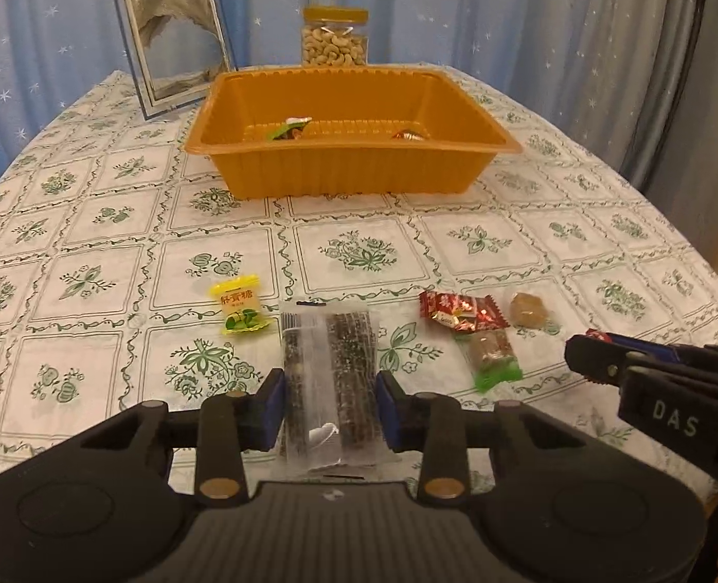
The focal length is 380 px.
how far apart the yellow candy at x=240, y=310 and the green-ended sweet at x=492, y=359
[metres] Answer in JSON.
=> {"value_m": 0.143}
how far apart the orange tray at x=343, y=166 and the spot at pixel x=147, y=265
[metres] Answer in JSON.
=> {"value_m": 0.166}
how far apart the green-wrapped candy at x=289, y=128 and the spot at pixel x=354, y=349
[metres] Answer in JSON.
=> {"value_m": 0.272}
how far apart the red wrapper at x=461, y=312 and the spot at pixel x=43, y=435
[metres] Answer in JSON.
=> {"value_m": 0.250}
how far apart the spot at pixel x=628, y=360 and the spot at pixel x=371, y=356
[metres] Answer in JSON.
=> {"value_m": 0.108}
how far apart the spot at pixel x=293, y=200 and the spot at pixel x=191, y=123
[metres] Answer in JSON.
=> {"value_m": 0.232}
